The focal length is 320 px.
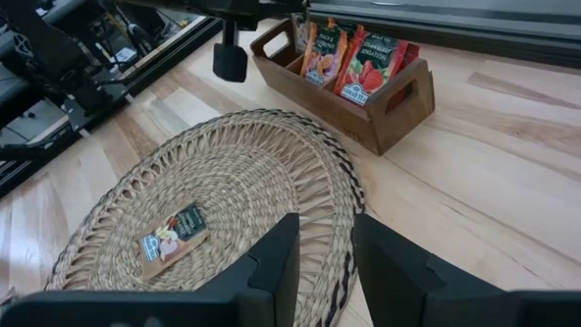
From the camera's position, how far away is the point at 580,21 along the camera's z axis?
0.956 ft

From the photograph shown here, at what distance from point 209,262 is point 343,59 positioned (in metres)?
0.242

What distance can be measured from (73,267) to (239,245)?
0.226 meters

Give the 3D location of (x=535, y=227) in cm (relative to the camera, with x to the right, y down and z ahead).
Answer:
(16.3, 4.2, 20.6)

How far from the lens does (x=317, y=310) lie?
22.4 cm

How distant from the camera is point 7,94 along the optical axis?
2.696 ft

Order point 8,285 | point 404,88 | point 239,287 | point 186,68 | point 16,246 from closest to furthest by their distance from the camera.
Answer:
point 239,287, point 404,88, point 8,285, point 16,246, point 186,68

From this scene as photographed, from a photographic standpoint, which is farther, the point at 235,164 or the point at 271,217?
the point at 235,164

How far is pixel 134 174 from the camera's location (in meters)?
0.451

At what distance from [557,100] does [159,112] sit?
0.549 metres

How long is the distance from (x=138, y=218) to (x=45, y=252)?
15.8 centimetres

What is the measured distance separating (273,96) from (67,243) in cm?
33.3

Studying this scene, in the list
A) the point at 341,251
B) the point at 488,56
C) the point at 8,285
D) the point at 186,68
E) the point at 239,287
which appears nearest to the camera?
the point at 239,287

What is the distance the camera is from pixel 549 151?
23.6cm

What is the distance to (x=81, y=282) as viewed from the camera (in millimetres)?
350

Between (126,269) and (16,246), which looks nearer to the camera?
(126,269)

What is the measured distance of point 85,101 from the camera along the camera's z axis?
61.1 centimetres

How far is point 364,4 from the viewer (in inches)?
19.84

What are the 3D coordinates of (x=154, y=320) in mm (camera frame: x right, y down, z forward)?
(-16, 18, 36)

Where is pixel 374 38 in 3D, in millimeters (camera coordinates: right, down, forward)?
(79, -118, 300)

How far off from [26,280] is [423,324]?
0.504 meters

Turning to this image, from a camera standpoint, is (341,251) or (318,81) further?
(318,81)

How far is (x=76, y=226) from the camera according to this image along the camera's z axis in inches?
17.06
